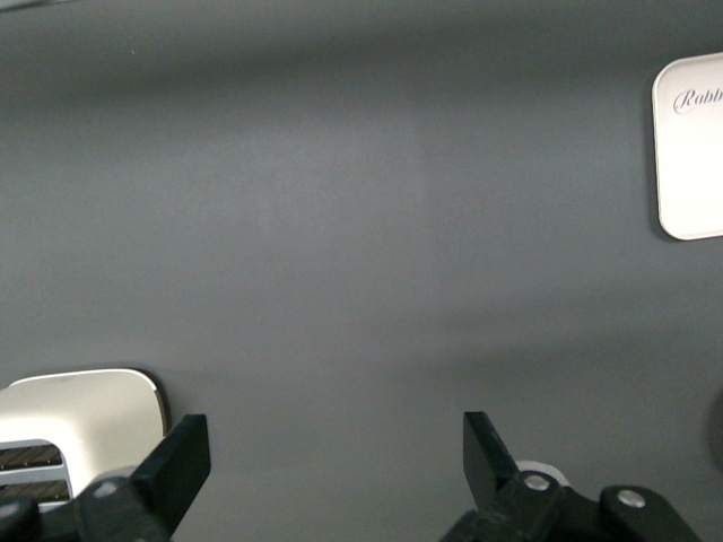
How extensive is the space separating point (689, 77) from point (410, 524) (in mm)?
701

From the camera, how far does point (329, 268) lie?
590 millimetres

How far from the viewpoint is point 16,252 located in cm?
60.2

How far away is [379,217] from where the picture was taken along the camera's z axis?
57.8 centimetres

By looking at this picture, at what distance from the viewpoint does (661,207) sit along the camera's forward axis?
22.09 inches

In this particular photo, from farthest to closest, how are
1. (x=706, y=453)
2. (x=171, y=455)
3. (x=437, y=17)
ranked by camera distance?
1. (x=706, y=453)
2. (x=437, y=17)
3. (x=171, y=455)

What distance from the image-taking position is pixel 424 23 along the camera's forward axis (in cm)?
54.5

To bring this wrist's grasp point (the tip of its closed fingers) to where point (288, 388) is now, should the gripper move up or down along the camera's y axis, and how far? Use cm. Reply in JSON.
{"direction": "down", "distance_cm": 9.6}

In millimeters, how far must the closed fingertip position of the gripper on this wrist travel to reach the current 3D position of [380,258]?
431

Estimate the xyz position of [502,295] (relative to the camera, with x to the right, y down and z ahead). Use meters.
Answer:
(0.183, 0.026, 0.585)

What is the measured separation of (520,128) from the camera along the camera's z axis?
0.557m

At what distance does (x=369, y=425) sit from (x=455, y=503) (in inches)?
6.69

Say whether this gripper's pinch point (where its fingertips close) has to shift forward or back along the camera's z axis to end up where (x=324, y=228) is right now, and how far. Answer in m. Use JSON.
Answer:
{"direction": "forward", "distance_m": 0.419}

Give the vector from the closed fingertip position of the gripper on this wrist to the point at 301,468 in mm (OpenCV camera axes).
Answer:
(-82, 215, 463)

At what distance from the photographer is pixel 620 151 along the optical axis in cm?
55.5

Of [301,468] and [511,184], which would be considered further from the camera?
[301,468]

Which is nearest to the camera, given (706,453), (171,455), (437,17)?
(171,455)

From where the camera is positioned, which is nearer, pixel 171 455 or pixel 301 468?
pixel 171 455

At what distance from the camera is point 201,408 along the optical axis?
2.041ft

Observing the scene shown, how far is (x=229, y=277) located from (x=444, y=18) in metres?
0.434

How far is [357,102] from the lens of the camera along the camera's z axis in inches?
22.07

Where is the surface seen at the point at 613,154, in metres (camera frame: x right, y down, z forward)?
(0.319, -0.156, 0.556)

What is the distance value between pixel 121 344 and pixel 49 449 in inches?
6.56

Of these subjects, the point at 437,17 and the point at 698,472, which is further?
the point at 698,472

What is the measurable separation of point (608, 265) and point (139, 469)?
600 millimetres

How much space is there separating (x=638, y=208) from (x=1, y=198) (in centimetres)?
85.2

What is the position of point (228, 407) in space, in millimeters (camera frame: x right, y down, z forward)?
(-194, 187, 620)
